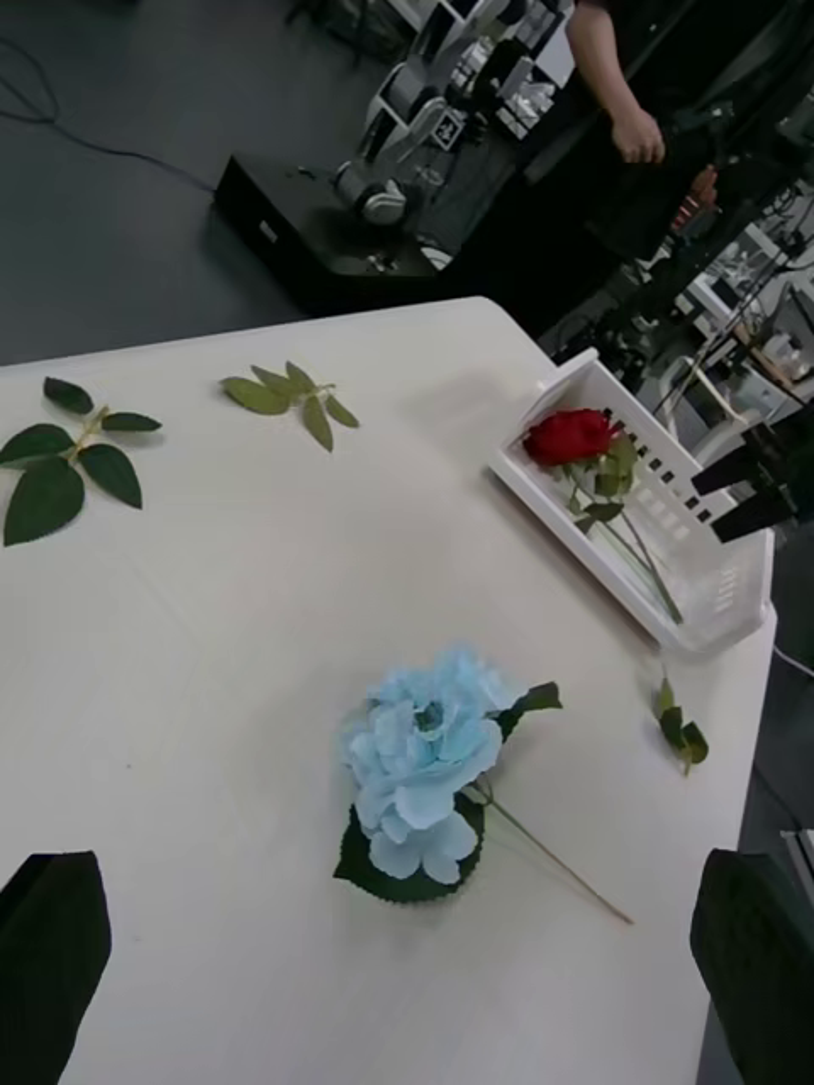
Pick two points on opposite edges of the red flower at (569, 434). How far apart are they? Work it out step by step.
True size ≈ 6.9 cm
Edges: (565, 411), (575, 462)
Apparent size = √((575 - 565)² + (462 - 411)²) = 52 px
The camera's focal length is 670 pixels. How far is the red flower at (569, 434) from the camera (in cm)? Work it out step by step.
Depth = focal length × true size / apparent size = 670 × 6.9 / 52 = 88.9 cm
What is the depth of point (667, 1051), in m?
0.47
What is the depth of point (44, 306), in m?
1.61
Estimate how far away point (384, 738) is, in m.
0.44
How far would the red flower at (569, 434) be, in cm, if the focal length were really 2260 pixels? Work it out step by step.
Depth = focal length × true size / apparent size = 2260 × 6.9 / 52 = 299.9 cm
